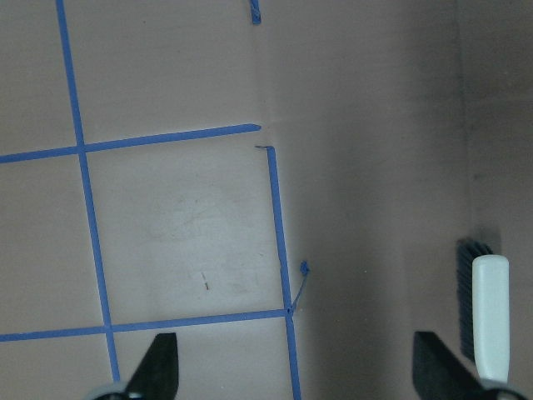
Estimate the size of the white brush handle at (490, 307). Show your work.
Actual size ≈ 14.3 cm
Endpoints: (490, 255), (490, 379)
Size in pixels = 379 - 255 = 124 px
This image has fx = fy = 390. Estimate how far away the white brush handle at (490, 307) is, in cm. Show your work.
Distance from the camera = focal length * actual size / size in pixels = 390 * 14.3 / 124 = 45.0 cm
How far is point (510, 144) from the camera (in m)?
0.465
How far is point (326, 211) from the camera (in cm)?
48.4
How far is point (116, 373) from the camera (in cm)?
51.7
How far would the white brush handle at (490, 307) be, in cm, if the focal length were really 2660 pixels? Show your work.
Distance from the camera = focal length * actual size / size in pixels = 2660 * 14.3 / 124 = 306.8 cm
